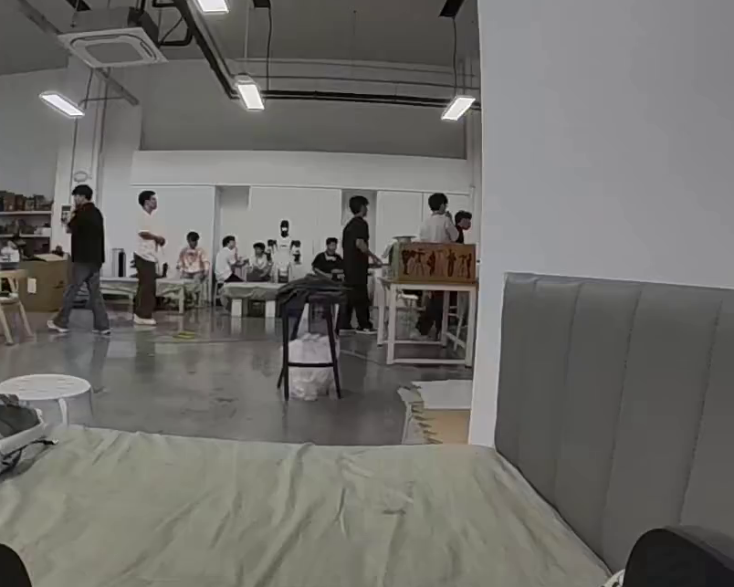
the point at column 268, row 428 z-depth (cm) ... 264.3
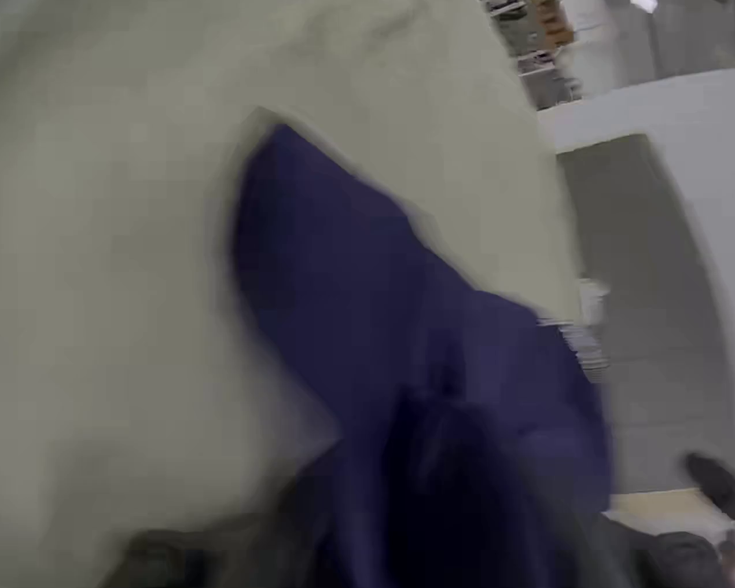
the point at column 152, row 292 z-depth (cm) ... 9.2
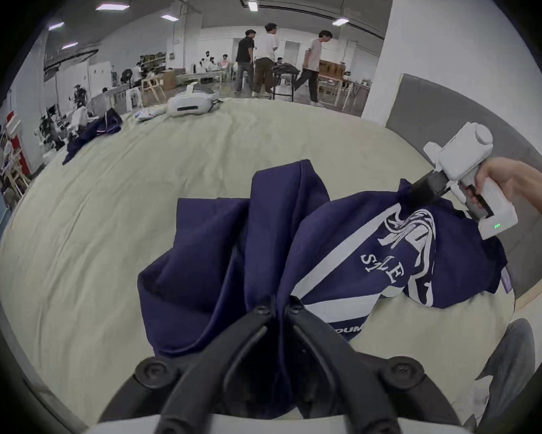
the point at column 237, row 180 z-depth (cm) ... 26.9
